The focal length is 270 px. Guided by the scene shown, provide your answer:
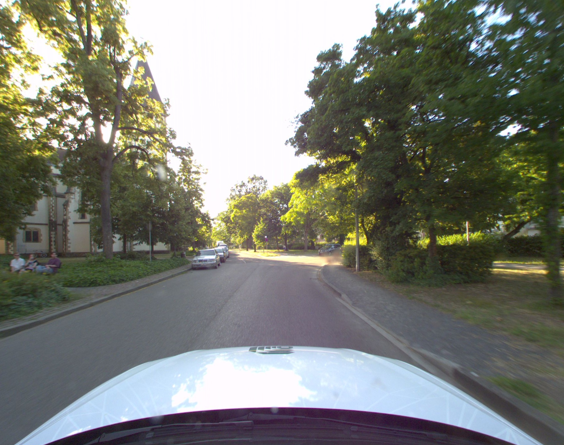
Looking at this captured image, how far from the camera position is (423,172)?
30.4 ft

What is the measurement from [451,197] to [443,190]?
342 mm

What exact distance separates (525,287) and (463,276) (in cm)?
152

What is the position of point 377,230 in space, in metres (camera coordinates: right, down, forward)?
(4.34, 0.39, 12.63)

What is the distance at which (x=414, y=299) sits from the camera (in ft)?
22.6

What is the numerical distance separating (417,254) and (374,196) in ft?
8.00

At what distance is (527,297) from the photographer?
249 inches

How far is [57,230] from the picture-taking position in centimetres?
3889

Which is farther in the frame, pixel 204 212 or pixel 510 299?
pixel 204 212

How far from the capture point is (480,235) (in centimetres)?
2271

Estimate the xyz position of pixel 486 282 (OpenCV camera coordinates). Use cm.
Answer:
(663, 195, 908)

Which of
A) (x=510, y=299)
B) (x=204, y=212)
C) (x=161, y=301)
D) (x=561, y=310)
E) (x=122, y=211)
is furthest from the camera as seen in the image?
(x=204, y=212)

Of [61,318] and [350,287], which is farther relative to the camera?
[350,287]

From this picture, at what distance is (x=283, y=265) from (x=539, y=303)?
15610 mm

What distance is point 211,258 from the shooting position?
18727mm

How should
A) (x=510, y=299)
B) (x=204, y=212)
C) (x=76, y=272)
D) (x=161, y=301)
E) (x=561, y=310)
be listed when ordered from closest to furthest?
(x=561, y=310) → (x=510, y=299) → (x=161, y=301) → (x=76, y=272) → (x=204, y=212)

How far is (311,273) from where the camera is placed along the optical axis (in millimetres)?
15284

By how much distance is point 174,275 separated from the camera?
14480 mm

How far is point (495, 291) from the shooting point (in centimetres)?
741

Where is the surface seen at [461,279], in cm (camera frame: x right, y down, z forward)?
(559, 180, 868)

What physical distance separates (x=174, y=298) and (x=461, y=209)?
9.02m

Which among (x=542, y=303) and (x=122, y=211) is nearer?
(x=542, y=303)

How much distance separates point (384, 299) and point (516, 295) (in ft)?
10.1
